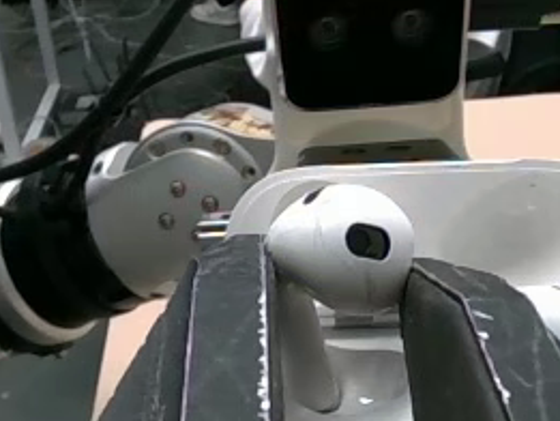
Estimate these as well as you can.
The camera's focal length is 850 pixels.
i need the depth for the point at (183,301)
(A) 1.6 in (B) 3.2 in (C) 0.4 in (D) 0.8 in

(B)

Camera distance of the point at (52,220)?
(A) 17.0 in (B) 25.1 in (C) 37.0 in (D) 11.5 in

(D)

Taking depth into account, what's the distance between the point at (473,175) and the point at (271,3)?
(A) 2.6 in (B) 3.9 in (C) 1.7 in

(A)

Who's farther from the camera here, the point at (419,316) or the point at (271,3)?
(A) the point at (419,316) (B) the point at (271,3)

(B)

